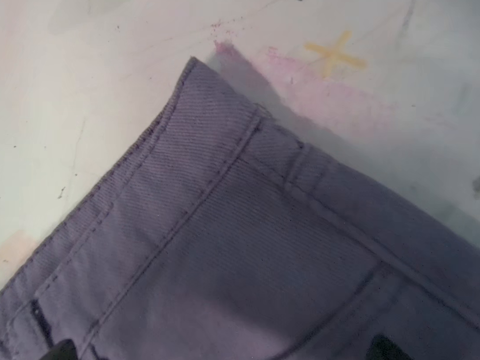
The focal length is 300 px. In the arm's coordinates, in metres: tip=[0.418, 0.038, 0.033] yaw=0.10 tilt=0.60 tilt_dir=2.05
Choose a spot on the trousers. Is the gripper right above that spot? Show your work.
Trousers: at (244, 257)
Going straight down, the gripper lands at: (232, 320)
Gap right in the image ≈ 0.004 m
Gap up in the image ≈ 0.023 m
Image right, in the arm's axes = (cos(yaw), sin(yaw)) = (cos(0.10), sin(0.10)) = (0.995, 0.100)
Image up, in the arm's axes = (-sin(yaw), cos(yaw)) = (-0.100, 0.995)
Move = gap right × image right + gap up × image up = 0.004 × (0.995, 0.100) + 0.023 × (-0.100, 0.995) = (0.002, 0.023) m
Goal = tip + move = (0.418, 0.038) + (0.002, 0.023) = (0.420, 0.061) m
Distance to move = √(0.002² + 0.023²) = 0.023 m
Lined up (within 0.02 m)? 0.023 ≥ 0.02, so no
